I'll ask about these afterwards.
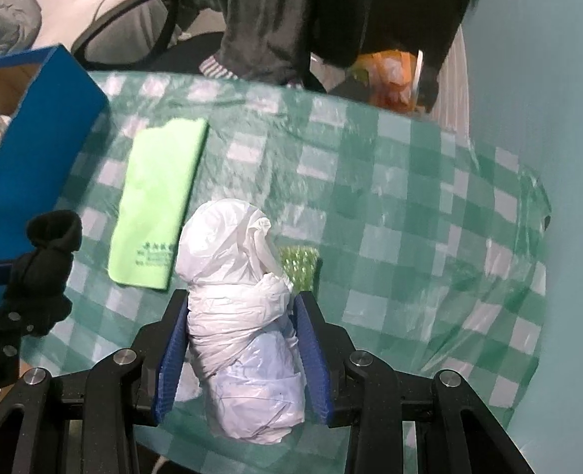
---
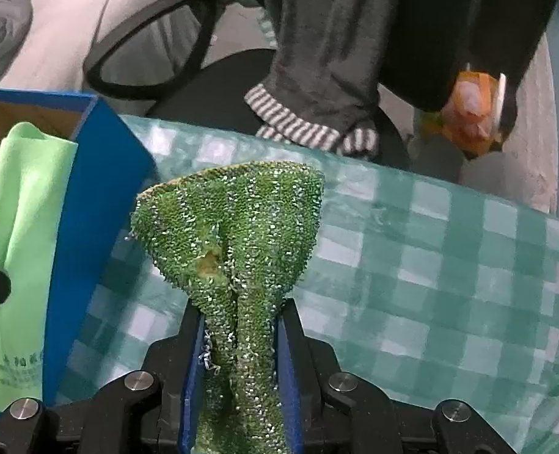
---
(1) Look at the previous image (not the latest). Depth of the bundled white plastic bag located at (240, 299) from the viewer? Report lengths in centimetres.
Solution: 9.9 centimetres.
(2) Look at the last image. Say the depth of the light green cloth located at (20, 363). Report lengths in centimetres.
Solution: 16.9 centimetres.
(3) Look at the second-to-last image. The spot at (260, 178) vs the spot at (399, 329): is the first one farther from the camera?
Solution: Yep.
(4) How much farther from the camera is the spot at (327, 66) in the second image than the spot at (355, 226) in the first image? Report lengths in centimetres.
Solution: 30.9 centimetres.
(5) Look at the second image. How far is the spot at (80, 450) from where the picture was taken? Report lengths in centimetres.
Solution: 5.2 centimetres.
